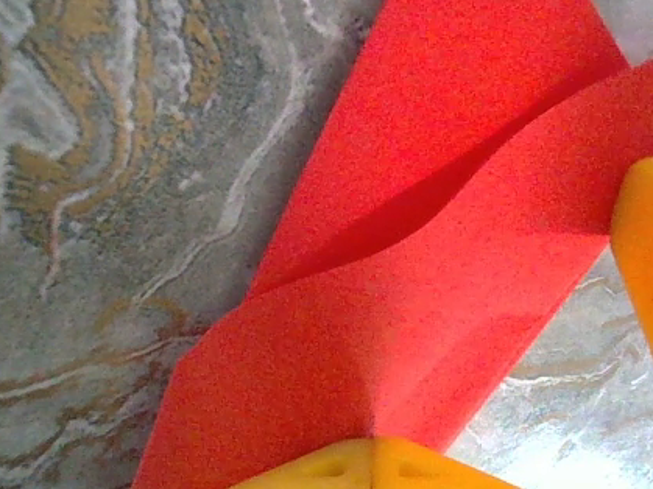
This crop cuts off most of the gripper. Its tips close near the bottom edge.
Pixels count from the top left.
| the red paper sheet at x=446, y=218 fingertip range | 42 millimetres |
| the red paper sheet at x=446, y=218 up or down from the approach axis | up |
